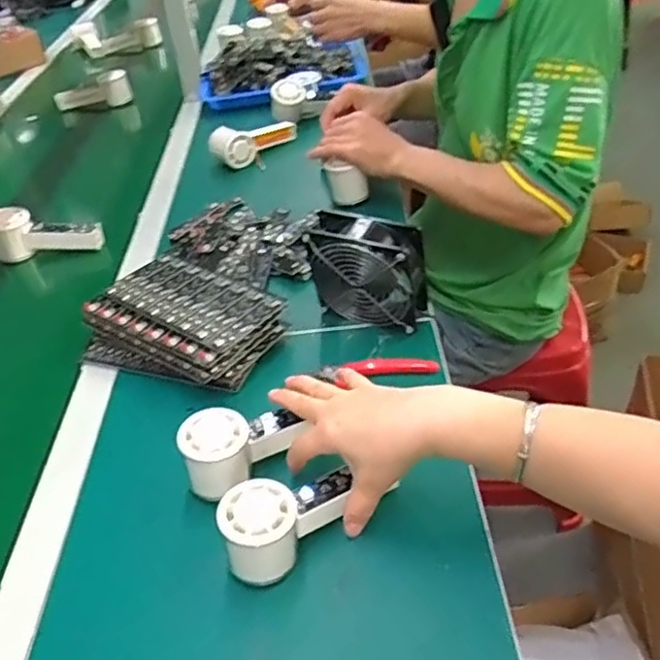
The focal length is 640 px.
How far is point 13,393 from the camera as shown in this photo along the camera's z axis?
2.583 feet

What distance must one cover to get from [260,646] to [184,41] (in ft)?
3.822

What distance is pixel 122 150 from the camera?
1409mm

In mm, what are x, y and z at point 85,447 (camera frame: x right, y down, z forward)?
(-241, 117, 634)

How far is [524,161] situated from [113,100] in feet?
3.090

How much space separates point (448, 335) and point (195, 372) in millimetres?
465

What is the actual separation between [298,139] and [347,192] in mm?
292

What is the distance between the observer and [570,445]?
0.423 meters

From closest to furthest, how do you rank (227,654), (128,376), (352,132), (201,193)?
(227,654) < (128,376) < (352,132) < (201,193)

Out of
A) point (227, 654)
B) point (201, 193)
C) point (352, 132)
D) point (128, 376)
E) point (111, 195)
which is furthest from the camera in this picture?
point (111, 195)

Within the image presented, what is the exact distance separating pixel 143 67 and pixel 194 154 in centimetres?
66.2

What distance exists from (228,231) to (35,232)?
0.276 m

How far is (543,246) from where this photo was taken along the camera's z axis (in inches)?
33.80

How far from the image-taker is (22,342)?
0.844 metres

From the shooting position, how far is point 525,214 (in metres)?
0.768

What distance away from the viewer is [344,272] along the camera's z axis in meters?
0.663

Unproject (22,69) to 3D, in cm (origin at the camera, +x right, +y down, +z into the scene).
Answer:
(-75.8, -64.3, 158.3)

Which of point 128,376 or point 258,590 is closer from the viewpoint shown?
point 258,590

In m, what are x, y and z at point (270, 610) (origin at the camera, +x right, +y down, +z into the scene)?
(-0.044, 0.205, 0.469)

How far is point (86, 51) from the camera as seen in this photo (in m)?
1.674

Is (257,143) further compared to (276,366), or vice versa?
(257,143)

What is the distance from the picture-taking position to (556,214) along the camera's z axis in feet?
2.495

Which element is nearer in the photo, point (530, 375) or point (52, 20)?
point (530, 375)
